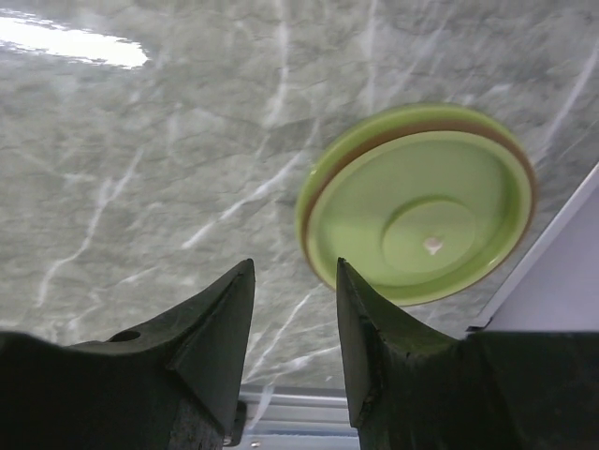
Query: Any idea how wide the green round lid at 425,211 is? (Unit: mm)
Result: The width across the green round lid at 425,211 works out to 106 millimetres.
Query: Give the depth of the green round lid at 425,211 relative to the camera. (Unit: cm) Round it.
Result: The green round lid at 425,211 appears at a camera distance of 17 centimetres.
